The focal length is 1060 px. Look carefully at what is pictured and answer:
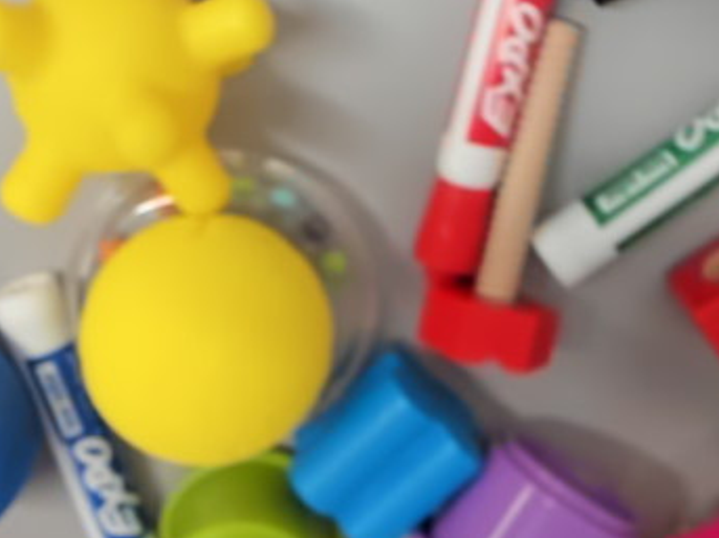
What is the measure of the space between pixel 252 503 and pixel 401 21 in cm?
13.6

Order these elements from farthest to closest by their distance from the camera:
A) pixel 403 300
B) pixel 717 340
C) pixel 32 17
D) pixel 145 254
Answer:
1. pixel 403 300
2. pixel 717 340
3. pixel 145 254
4. pixel 32 17

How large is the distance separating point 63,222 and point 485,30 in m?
0.125

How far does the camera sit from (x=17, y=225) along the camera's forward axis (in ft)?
0.962

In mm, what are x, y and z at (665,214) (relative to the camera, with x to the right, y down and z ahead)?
(80, -14, 276)

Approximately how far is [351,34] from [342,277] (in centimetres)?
6.6

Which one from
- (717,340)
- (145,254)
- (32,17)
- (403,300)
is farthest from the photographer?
(403,300)

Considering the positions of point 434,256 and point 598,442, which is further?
point 598,442

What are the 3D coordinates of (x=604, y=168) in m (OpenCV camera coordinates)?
(0.066, -0.027, 0.286)

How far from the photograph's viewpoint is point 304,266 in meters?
0.263

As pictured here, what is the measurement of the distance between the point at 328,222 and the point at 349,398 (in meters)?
0.049

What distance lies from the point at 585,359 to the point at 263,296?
106mm

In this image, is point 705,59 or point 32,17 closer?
point 32,17

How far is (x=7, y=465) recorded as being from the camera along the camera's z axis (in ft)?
0.899

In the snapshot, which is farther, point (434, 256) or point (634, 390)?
point (634, 390)

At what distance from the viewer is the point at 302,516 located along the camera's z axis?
11.69 inches

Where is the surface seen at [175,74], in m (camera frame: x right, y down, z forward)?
(-0.041, -0.043, 0.235)

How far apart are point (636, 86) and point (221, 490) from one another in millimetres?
159

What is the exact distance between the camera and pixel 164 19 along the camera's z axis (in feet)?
0.768

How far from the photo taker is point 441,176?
10.97 inches

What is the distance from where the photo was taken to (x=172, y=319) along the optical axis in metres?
0.240

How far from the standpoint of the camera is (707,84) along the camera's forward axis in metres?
0.279

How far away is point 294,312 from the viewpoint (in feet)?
0.829
